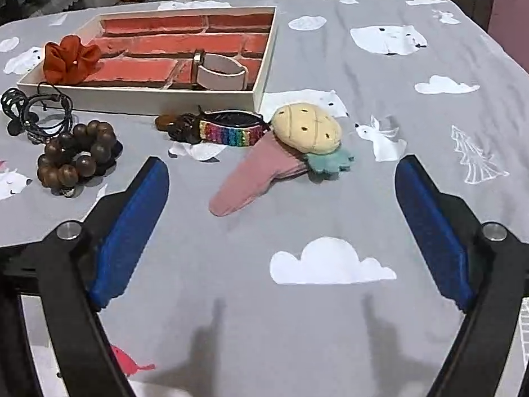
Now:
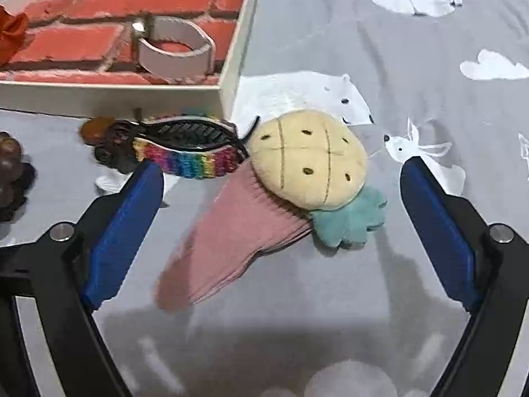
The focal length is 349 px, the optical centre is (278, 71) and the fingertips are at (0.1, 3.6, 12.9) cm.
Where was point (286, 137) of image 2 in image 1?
[293, 112]
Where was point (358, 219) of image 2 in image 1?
[334, 162]
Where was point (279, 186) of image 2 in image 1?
[288, 136]
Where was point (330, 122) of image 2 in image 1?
[318, 108]
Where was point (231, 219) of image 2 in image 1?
[260, 161]
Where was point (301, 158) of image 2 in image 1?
[301, 122]
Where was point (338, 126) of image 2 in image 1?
[323, 111]
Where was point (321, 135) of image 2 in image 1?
[312, 113]
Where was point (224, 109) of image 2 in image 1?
[255, 107]
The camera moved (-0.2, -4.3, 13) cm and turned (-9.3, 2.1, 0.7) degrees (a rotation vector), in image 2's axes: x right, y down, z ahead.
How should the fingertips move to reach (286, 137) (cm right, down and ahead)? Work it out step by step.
In image 1: (293, 112)
Lens distortion: small
Corrected for the turn = (293, 112) rotated by (9.3, -2.1, -0.7) degrees = (280, 55)
Parallax in y = 55 - 137 = -82 px
Pixels from centre = 55 - 71 = -16 px
Depth = (focal length * move down - pixels from centre * move ahead) / parallax = (349 * (-4.3) - (-16) * 13) / (-82) = (-1500.7 - (-208)) / (-82) = -1292.7 / (-82) = 15.8 cm
Right of the camera = (x - centre x) * depth / focal length = (286 - 278) * 15.8 / 349 = 0.4 cm
Down from the camera = (y - centre y) * depth / focal length = (137 - 71) * 15.8 / 349 = 3.0 cm
From the fingertips = (right, down, depth) - fingertips = (0.4, 3.0, 15.8) - (0.1, 3.6, 12.9) = (0.3, -0.6, 2.9) cm
Between the fingers? no
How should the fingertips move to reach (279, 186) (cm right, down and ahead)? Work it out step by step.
In image 1: (288, 136)
Lens distortion: small
Corrected for the turn = (288, 136) rotated by (9.3, -2.1, -0.7) degrees = (276, 79)
Parallax in y = 79 - 186 = -107 px
Pixels from centre = 79 - 71 = 8 px
Depth = (focal length * move down - pixels from centre * move ahead) / parallax = (349 * (-4.3) - 8 * 13) / (-107) = (-1500.7 - 104) / (-107) = -1604.7 / (-107) = 15.0 cm
Right of the camera ≈ 0.1 cm
Down from the camera ≈ 5.1 cm
From the fingertips = (right, down, depth) - fingertips = (0.1, 5.1, 15.0) - (0.1, 3.6, 12.9) = (0.0, 1.5, 2.1) cm
Between the fingers? no
